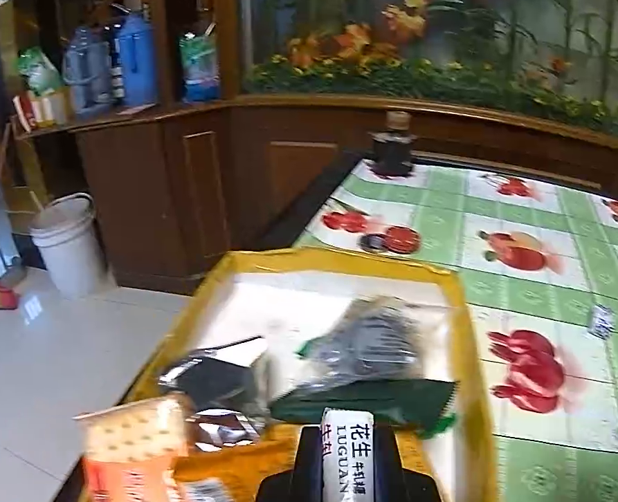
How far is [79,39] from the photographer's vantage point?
1.272 m

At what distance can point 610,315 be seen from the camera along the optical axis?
302 millimetres

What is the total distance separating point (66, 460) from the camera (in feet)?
3.271

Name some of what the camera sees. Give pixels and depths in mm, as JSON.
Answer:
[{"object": "green fruit-print cloth", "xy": [574, 263], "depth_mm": 402}, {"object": "dark jar", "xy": [392, 153], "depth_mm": 597}, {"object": "yellow tray", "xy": [474, 360], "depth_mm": 235}, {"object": "orange pack", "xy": [135, 478], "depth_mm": 149}, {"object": "white peanut candy bar", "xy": [347, 471], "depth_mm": 94}]

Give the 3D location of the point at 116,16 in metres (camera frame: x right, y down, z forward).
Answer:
(-0.782, -0.983, 1.421)

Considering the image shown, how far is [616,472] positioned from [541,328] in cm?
14.5

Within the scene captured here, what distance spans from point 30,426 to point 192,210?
3.073ft

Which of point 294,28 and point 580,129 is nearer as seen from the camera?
point 580,129

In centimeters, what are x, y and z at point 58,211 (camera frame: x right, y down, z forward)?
(-110.5, -21.8, 165.9)

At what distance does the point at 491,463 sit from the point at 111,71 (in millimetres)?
1659

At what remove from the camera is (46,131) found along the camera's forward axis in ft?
4.762

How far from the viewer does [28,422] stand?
43.92 inches

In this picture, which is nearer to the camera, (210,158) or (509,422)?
(509,422)

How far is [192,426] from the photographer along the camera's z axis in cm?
17.3

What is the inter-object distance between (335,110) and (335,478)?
1290 mm

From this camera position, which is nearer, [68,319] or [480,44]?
[480,44]

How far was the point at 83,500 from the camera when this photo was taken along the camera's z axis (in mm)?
153

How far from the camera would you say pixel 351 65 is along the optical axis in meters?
1.247
